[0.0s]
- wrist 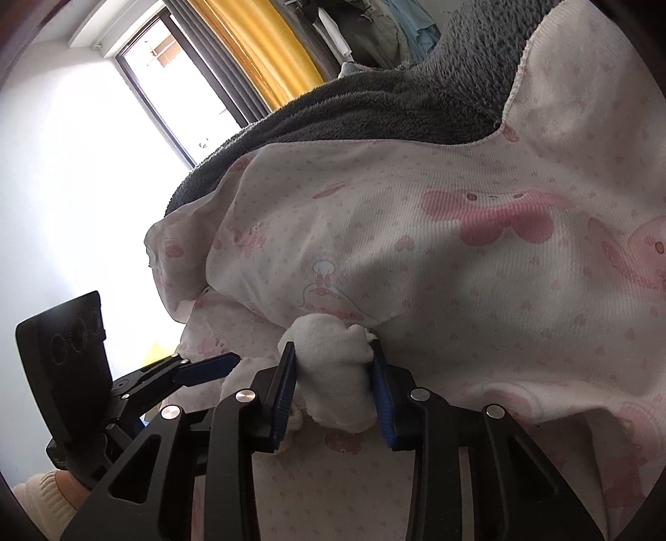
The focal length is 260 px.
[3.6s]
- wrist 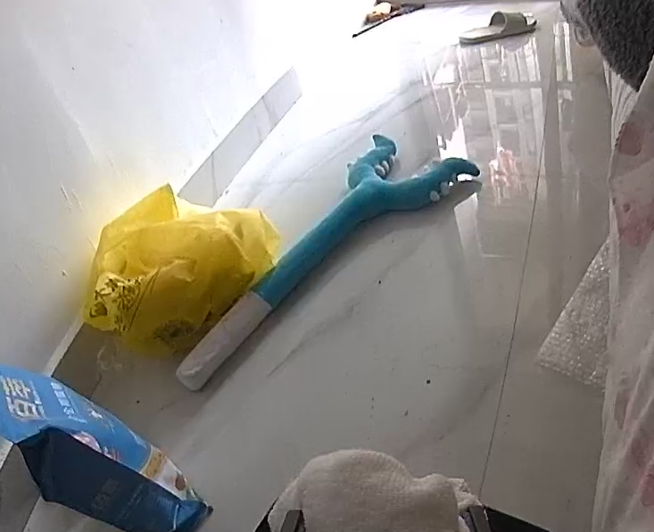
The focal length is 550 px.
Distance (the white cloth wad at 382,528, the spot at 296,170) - 1181 millimeters.
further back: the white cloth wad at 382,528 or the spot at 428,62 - The spot at 428,62.
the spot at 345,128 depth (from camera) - 1320 millimeters.
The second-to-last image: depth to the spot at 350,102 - 196 millimeters.
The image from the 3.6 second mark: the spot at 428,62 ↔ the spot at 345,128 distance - 394 millimeters.
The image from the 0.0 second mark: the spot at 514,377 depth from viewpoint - 69 millimeters.
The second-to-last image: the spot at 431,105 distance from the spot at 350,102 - 80 millimeters.
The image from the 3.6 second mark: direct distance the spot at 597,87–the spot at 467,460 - 999 millimeters.
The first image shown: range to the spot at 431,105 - 152 millimeters.
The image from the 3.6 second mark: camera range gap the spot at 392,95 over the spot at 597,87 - 225 millimeters.
